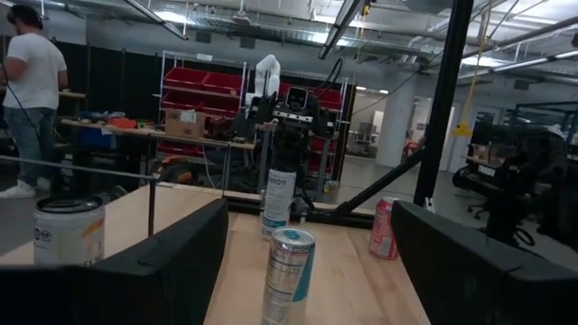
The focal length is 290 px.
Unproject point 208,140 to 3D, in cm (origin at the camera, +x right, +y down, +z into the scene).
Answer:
(-81.1, -24.6, 286.0)

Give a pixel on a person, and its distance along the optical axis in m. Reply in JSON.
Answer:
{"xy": [32, 99], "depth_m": 2.443}

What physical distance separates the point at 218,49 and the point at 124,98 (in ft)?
5.89

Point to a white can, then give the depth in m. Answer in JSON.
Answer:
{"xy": [289, 270], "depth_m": 0.319}

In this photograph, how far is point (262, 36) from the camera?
15.664 feet

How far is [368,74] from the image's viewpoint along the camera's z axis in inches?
189.21

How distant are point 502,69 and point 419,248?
5.63 m

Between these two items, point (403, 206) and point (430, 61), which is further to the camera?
point (430, 61)

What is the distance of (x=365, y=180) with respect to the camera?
4259 millimetres

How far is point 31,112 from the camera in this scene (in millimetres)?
2463

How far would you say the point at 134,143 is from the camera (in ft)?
10.44

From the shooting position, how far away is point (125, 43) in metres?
4.67

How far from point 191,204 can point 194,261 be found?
1.990 ft

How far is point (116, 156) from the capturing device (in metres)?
2.98

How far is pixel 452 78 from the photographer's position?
0.71m

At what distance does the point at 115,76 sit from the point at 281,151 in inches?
150.23

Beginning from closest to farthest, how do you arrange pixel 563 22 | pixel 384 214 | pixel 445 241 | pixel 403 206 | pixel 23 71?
pixel 445 241 < pixel 403 206 < pixel 384 214 < pixel 23 71 < pixel 563 22

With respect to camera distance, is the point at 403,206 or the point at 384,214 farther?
the point at 384,214

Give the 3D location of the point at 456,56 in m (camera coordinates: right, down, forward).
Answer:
(0.401, -0.265, 0.703)
